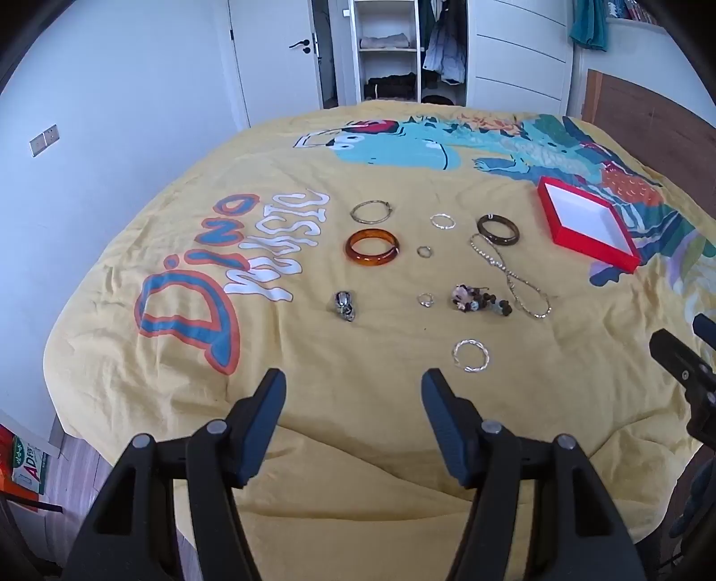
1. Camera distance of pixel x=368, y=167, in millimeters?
561 mm
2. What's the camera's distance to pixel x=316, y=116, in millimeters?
1006 mm
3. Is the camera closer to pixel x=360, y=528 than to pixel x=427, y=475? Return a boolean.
True
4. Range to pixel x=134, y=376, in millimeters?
257 mm
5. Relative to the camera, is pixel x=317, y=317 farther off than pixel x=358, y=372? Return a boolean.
True
